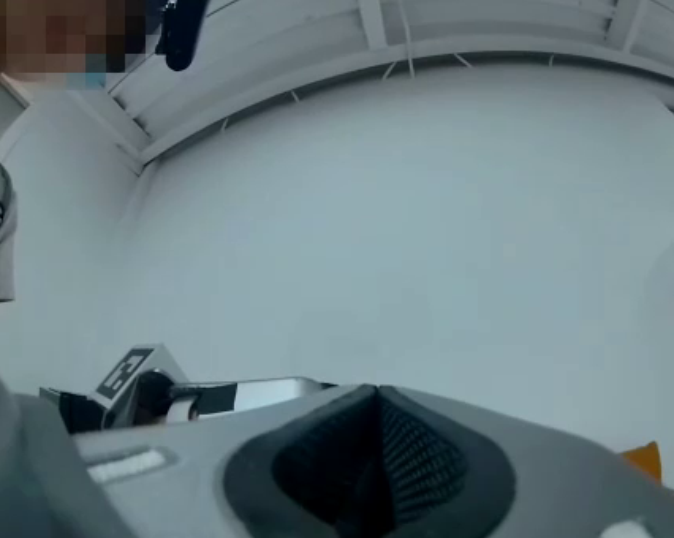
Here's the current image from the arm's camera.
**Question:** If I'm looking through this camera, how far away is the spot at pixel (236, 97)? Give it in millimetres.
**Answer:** 1402

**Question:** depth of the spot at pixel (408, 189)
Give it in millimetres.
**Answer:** 890

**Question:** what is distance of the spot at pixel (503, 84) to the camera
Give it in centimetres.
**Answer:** 99.1

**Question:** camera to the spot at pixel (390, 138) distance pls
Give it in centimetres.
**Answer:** 104.1

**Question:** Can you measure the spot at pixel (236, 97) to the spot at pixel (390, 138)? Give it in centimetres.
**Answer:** 115.1

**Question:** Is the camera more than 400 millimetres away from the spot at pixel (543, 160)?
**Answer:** Yes.

